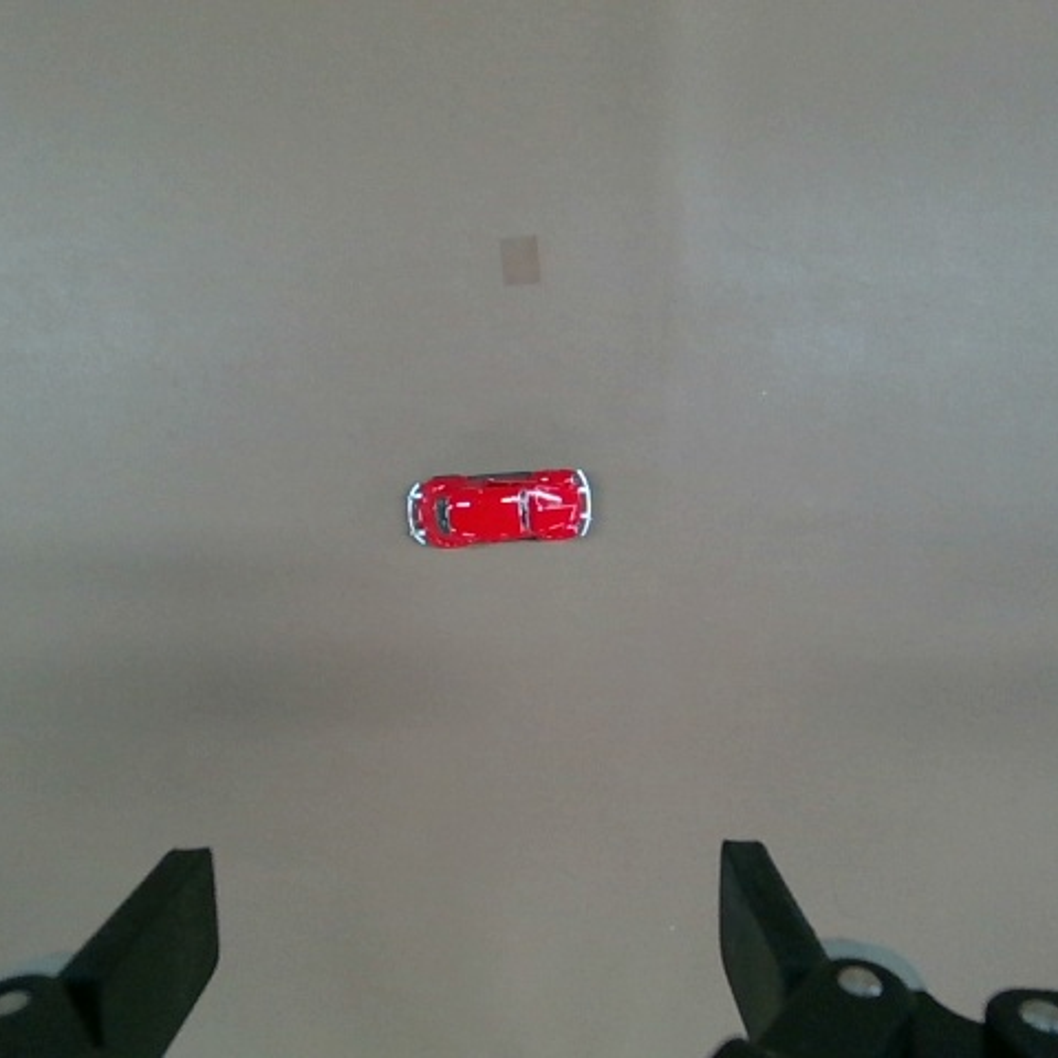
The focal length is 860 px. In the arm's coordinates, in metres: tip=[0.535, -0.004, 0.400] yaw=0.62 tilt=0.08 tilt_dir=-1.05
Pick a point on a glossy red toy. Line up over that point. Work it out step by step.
Glossy red toy: pixel (536, 505)
Where the gripper would land: (515, 539)
Gap right in the picture ~ 0.014 m
Gap up in the picture ~ 0.021 m
Picture right, in the arm's axes = (cos(yaw), sin(yaw)) = (cos(0.62), sin(0.62)) = (0.814, 0.581)
Picture up, in the arm's axes = (-sin(yaw), cos(yaw)) = (-0.581, 0.814)
Move = gap right * picture right + gap up * picture up = 0.014 * (0.814, 0.581) + 0.021 * (-0.581, 0.814) = (-0.001, 0.025) m
New position = tip + move = (0.535, -0.004) + (-0.001, 0.025) = (0.534, 0.021) m
Length of the move = sqrt((-0.001)**2 + 0.025**2) = 0.025 m
Already lined up (within 0.02 m)? 0.025 >= 0.02, so no
